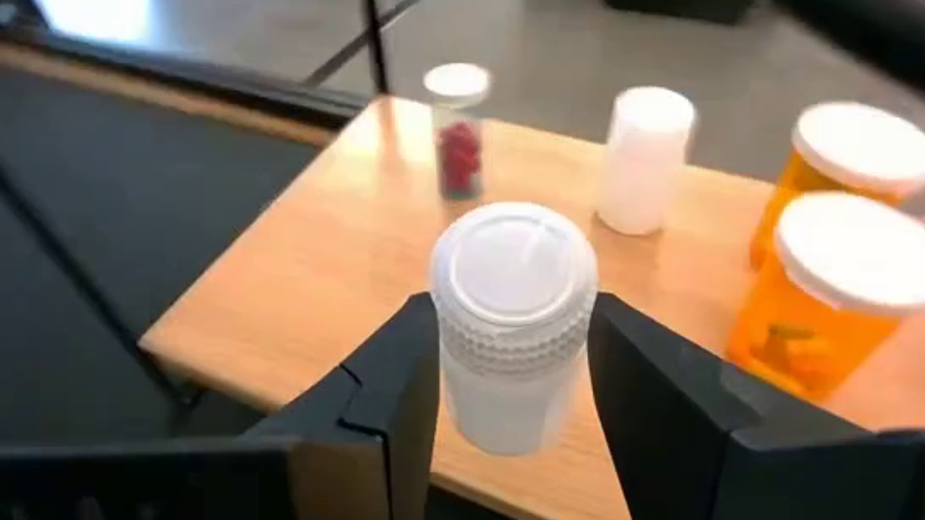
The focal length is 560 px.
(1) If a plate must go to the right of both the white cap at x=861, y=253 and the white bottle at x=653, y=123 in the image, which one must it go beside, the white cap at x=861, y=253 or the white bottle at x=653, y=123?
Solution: The white cap.
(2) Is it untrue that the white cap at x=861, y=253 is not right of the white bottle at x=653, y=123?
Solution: Yes.
